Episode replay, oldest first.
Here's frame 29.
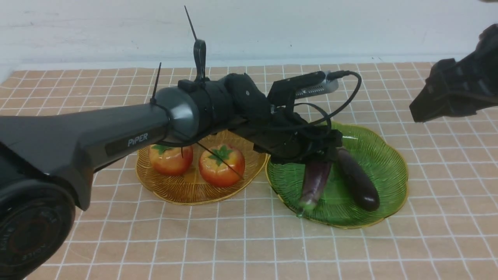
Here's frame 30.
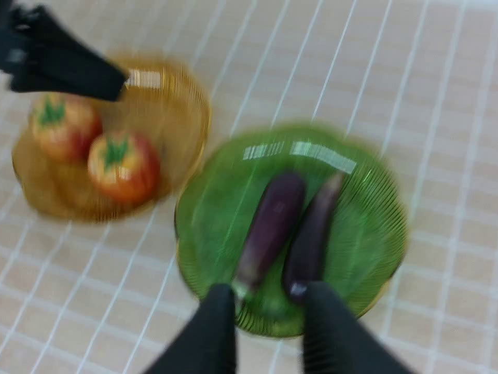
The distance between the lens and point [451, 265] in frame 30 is 44.5 cm.
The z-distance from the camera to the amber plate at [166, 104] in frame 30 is 53.9 cm.
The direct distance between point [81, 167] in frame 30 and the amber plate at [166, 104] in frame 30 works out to 11.7 cm.
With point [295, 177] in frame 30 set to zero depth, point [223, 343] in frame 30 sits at -37.0 cm.
